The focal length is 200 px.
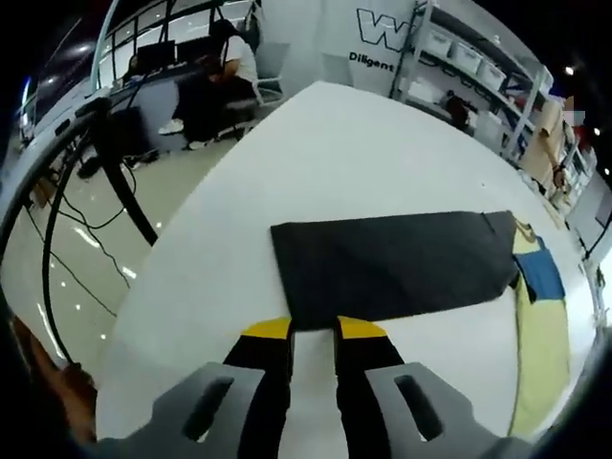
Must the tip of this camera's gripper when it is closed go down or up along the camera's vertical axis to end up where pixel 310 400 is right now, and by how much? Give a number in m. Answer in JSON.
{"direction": "down", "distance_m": 0.055}

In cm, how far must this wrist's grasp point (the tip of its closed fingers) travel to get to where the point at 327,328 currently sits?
2.2

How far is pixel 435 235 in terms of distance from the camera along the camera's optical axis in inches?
7.76

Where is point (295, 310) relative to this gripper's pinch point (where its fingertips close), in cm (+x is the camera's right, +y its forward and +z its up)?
(-0.8, 0.7, -0.5)

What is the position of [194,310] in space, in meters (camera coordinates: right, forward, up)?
(-0.082, 0.118, -0.057)

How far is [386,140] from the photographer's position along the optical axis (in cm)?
34.8

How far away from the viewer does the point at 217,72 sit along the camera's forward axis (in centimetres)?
107.5

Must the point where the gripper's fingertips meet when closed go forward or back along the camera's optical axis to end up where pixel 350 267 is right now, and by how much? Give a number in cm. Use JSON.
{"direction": "forward", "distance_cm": 3.6}

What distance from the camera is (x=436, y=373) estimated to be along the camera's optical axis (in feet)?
0.343

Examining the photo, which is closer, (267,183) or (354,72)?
(267,183)

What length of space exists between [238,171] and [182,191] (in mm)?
1293

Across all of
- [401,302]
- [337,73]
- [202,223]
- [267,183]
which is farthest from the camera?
[337,73]

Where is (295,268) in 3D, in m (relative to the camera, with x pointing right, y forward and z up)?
(-0.011, 0.153, -0.030)

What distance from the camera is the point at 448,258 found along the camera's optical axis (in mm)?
178

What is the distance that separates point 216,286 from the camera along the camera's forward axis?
133 mm

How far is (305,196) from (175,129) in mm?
1698

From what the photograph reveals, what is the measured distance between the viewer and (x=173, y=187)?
3.987 ft

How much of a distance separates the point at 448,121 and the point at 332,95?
5.874 feet

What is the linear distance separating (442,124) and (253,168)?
2.761 ft

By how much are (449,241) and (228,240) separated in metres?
0.233

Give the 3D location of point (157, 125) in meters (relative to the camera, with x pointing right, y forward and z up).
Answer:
(-1.317, 1.197, 0.890)

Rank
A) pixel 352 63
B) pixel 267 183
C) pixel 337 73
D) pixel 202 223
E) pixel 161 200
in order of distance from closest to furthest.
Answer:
1. pixel 202 223
2. pixel 267 183
3. pixel 161 200
4. pixel 337 73
5. pixel 352 63

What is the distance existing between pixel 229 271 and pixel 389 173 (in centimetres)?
23.8

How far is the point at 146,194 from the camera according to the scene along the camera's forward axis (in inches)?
44.94

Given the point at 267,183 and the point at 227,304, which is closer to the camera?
the point at 227,304

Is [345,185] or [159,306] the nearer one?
[159,306]

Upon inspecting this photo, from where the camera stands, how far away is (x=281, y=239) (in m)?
0.168
